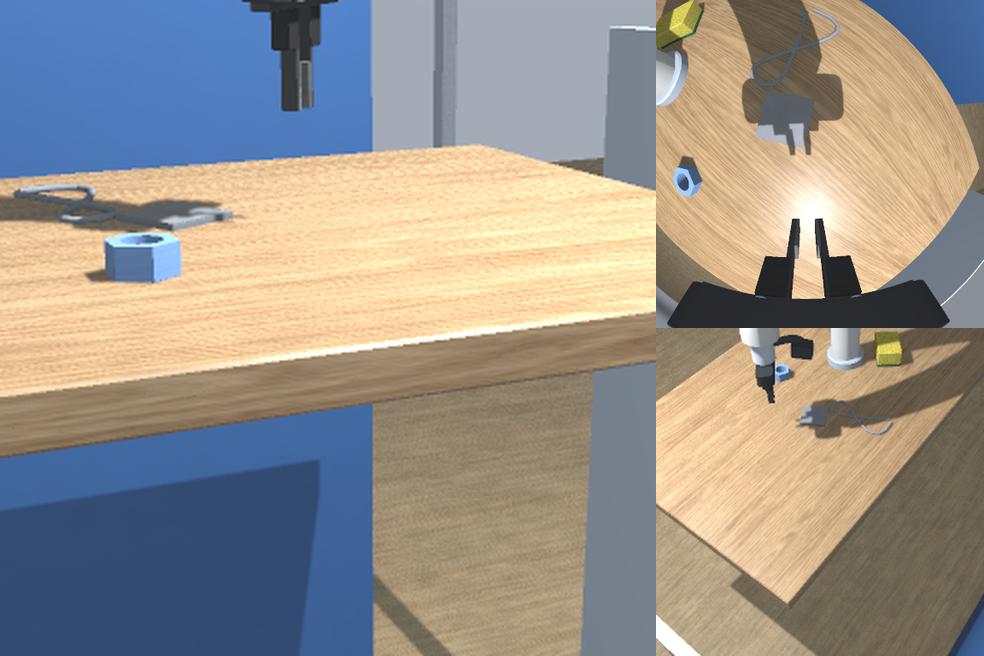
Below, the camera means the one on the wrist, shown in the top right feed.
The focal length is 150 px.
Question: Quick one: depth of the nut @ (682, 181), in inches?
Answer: 6.1 in

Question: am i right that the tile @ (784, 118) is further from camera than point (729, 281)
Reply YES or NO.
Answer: NO

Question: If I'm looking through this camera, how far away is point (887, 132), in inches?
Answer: 7.2 in

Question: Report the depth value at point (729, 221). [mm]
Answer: 183 mm

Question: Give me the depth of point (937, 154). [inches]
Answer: 7.9 in

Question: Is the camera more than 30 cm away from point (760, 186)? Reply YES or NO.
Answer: NO

